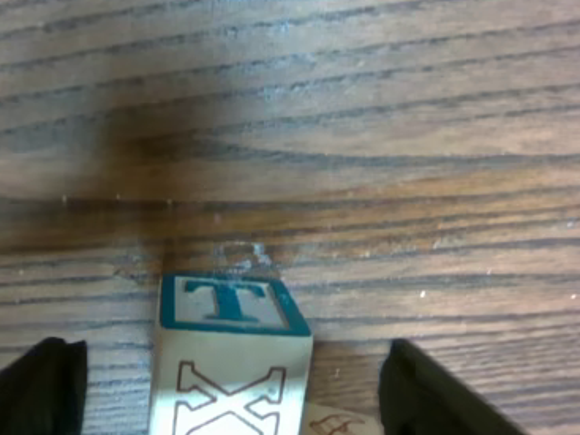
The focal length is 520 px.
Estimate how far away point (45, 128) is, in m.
0.12
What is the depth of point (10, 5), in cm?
11.0
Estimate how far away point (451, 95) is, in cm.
12.1
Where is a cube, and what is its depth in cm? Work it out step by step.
Location: (233, 342)
Opposite edges: (154, 369), (307, 380)
Span in pixels = √((307 - 154)² + (380 - 369)²) = 153 px
True span ≈ 2.7 cm
Depth = focal length × true span / span in pixels = 520 × 2.7 / 153 = 9.2 cm
